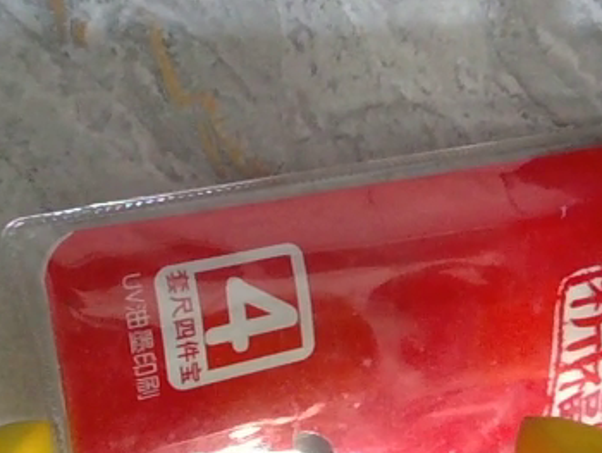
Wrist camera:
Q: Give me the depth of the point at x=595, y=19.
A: approx. 13.3 cm
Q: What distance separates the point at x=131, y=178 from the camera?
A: approx. 10.0 cm
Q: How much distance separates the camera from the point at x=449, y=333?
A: approx. 11.3 cm
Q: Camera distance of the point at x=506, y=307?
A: approx. 11.7 cm
